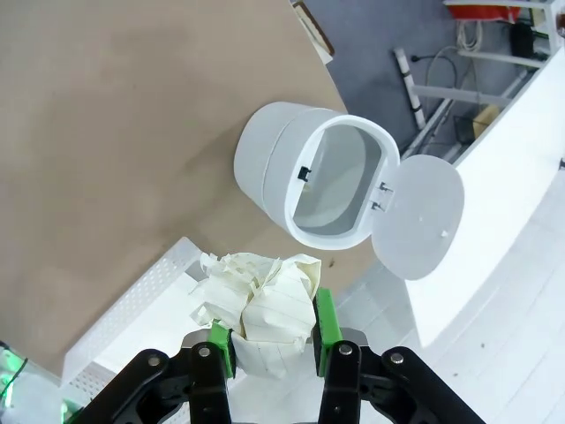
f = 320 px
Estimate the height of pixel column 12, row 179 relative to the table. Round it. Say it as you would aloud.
zero centimetres
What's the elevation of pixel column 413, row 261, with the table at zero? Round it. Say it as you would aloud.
twenty-one centimetres
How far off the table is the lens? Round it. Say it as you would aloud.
thirty-six centimetres
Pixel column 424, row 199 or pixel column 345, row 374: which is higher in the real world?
pixel column 345, row 374
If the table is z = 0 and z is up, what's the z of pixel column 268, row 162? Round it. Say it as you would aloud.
nine centimetres
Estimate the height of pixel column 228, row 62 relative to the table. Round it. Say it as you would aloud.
zero centimetres
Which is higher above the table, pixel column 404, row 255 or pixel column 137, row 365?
pixel column 137, row 365
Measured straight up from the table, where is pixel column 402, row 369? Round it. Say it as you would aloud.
thirty-two centimetres
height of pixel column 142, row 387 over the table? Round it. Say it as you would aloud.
twenty-nine centimetres
